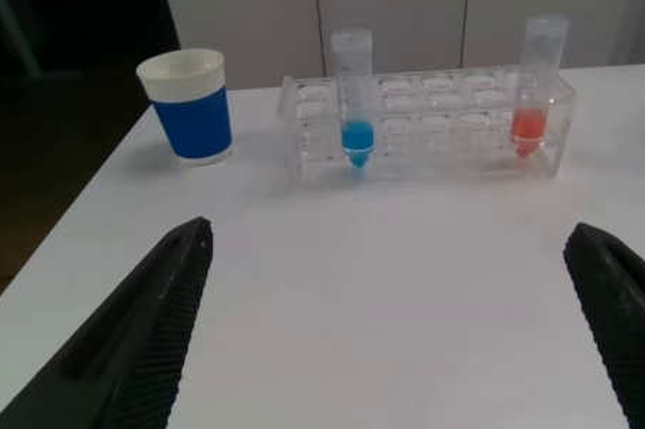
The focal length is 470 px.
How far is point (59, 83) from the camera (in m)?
2.863
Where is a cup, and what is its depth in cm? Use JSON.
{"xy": [196, 132], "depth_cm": 43.5}
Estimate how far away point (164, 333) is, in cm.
8.9
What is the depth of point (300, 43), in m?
1.289
